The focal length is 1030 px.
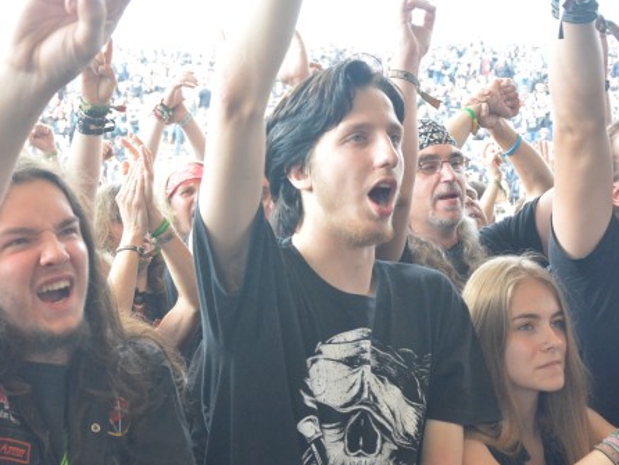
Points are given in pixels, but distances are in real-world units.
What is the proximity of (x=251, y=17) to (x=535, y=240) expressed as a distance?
1.70m

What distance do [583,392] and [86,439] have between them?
129 centimetres

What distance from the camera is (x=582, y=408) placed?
8.31ft

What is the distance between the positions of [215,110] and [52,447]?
2.26 feet

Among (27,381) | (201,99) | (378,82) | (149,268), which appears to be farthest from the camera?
(201,99)

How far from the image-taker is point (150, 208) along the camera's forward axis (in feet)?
9.25

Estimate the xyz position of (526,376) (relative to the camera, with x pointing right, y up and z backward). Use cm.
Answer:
(50, -33, -247)

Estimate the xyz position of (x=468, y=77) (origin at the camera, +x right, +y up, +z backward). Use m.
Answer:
(4.20, 4.13, -27.52)

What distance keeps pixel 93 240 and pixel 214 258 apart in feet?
0.84

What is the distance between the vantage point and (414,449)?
215cm

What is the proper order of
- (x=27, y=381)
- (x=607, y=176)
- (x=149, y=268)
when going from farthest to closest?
(x=149, y=268)
(x=607, y=176)
(x=27, y=381)

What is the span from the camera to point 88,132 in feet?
9.85

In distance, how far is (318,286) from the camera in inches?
85.4

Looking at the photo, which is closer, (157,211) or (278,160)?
(278,160)

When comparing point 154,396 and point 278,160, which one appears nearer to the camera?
point 154,396

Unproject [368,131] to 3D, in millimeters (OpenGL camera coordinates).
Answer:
(128, 222, -2256)

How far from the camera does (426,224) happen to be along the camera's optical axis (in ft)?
12.0

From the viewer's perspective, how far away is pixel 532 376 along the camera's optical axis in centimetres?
246

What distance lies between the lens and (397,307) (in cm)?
222

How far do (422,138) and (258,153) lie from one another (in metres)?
1.81

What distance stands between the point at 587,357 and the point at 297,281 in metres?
1.06

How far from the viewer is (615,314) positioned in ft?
9.21

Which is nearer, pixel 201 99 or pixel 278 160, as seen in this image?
pixel 278 160
